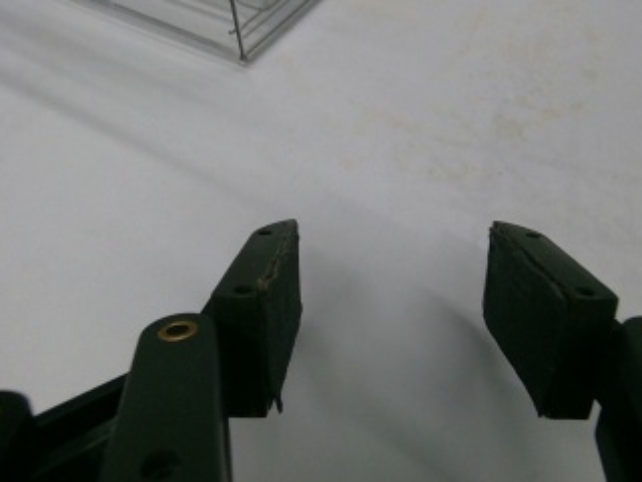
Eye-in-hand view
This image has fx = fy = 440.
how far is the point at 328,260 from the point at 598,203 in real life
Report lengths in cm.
10.0 centimetres

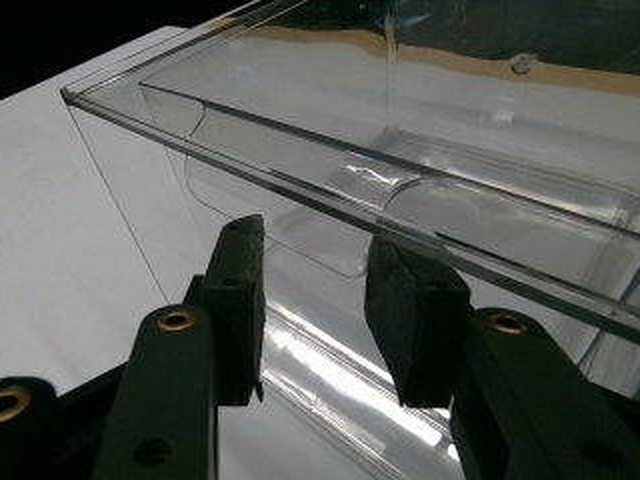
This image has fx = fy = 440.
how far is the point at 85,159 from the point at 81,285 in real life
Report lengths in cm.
14.8 centimetres

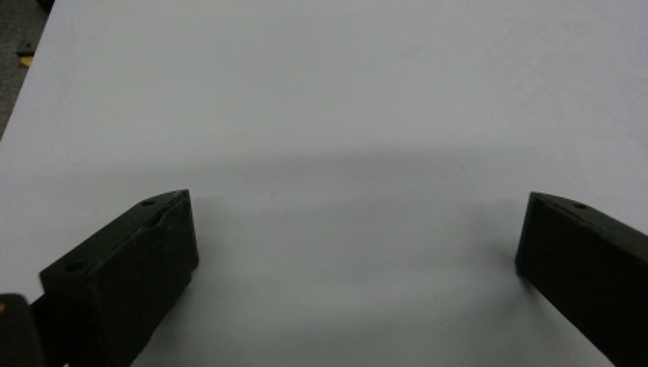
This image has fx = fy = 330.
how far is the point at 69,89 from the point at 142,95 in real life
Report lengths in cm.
3.3 centimetres

